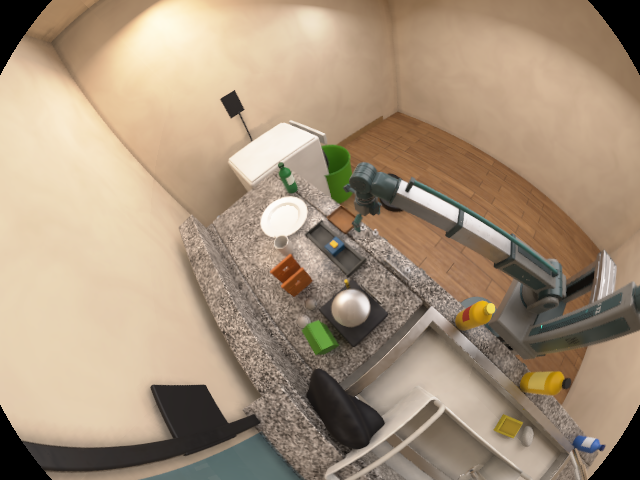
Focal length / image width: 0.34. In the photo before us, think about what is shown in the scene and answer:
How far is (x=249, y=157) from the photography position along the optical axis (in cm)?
159.7

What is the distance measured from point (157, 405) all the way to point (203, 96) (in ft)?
6.277

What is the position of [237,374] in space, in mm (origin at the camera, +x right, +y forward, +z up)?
(-329, 708, -537)

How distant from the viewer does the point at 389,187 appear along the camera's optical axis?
1.855 ft

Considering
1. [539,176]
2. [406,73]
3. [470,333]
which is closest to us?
[470,333]

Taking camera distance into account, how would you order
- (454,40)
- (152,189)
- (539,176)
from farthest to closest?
(539,176) > (454,40) > (152,189)

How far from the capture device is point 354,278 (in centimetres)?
87.8

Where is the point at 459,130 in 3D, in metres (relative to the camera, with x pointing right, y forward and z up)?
(1.914, 2.282, 1.503)

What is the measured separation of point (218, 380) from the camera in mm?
577

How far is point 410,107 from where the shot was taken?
2.675 metres

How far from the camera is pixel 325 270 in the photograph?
92.6 cm

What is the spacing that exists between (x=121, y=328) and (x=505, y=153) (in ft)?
11.525

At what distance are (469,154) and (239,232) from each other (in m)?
2.819

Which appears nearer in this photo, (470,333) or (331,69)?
(470,333)

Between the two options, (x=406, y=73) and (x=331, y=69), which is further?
(x=406, y=73)

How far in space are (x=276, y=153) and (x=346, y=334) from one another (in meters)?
1.345

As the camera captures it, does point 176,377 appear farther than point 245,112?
No

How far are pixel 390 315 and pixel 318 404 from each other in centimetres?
42.1

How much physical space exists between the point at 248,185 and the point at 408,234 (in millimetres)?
1441

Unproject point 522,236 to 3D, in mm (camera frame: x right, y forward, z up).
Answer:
(2085, 1543, 36)

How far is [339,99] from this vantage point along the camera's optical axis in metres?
2.169

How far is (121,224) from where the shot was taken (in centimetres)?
64.2

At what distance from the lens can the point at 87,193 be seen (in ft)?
1.551
